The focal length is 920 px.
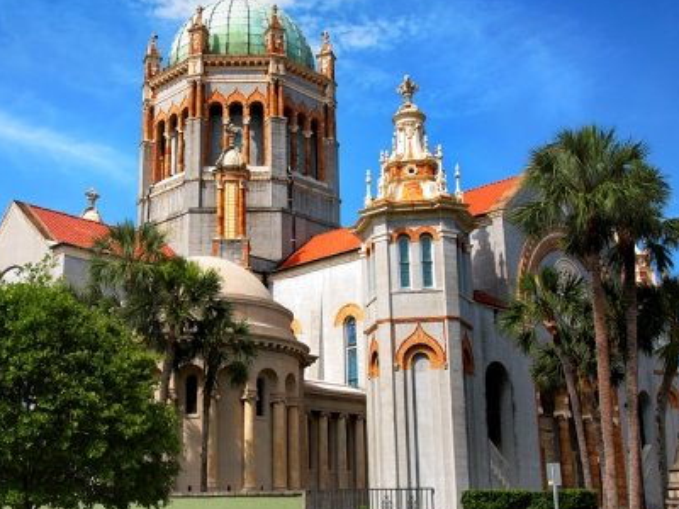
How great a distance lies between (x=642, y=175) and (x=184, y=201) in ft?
103

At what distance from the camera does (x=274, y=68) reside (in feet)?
192

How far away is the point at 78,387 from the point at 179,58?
4573 cm

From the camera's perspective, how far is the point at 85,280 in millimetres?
42308

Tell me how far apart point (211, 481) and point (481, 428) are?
11.0 m

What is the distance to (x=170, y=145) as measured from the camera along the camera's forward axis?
196 ft

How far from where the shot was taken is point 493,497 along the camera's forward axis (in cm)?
2719

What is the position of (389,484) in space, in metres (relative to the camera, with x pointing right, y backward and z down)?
(1.90, -35.18, 8.76)

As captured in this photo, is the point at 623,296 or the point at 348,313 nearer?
the point at 623,296

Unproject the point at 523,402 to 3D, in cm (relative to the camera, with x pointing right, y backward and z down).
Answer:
(830, -4228, 672)

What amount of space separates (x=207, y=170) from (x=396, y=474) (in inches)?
1083

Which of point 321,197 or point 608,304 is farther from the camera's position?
point 321,197

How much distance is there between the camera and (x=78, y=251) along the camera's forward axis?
42501mm

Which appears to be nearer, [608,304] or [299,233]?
[608,304]

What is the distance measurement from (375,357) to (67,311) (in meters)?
19.2

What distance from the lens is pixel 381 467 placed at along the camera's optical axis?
3589 centimetres

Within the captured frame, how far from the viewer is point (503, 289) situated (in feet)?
146

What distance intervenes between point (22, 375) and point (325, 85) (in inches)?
1822

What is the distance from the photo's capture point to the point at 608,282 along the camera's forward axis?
37836 millimetres

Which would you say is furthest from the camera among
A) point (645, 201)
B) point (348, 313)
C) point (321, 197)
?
point (321, 197)

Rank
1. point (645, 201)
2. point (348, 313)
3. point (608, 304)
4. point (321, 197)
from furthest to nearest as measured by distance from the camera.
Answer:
1. point (321, 197)
2. point (348, 313)
3. point (608, 304)
4. point (645, 201)

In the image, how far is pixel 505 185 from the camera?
47.4 meters

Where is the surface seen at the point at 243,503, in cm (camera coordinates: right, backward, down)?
(-263, -2506, 682)
